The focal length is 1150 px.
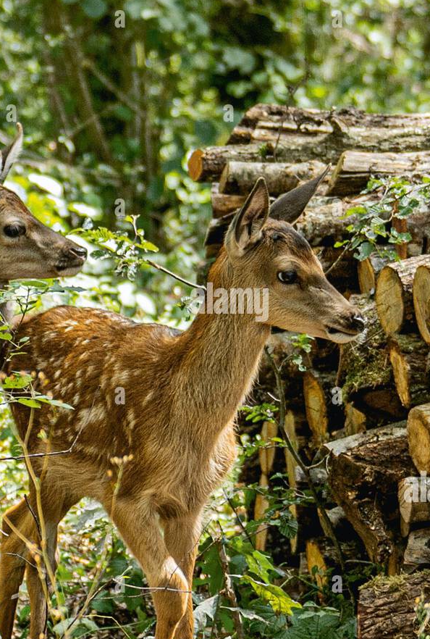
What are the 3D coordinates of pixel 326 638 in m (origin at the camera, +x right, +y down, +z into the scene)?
(0.50, 1.44, 5.15)

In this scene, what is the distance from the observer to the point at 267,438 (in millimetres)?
6667

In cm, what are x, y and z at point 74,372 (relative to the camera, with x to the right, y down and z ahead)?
(-71, 27, 578)

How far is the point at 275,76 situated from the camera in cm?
1227

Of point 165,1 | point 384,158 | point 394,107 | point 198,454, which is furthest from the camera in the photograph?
point 394,107

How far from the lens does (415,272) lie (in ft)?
17.7

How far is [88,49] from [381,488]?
876 centimetres

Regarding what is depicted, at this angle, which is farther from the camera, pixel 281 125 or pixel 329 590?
pixel 281 125

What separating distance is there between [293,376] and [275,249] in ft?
4.01

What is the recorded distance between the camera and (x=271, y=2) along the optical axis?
44.0ft

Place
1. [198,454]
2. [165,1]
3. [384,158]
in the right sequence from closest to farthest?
1. [198,454]
2. [384,158]
3. [165,1]

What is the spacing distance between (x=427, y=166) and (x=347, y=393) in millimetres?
1624

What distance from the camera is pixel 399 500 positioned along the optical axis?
5.21 m

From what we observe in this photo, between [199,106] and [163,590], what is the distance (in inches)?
387

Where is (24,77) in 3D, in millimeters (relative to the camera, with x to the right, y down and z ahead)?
(-2396, -3042, 14492)

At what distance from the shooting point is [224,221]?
688 cm

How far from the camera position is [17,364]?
5.98m

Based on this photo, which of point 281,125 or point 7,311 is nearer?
point 7,311

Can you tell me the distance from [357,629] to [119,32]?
924 cm

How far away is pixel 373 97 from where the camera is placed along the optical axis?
14995mm

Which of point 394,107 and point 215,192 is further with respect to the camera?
point 394,107

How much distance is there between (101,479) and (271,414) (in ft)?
3.30

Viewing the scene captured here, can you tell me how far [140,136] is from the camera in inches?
500
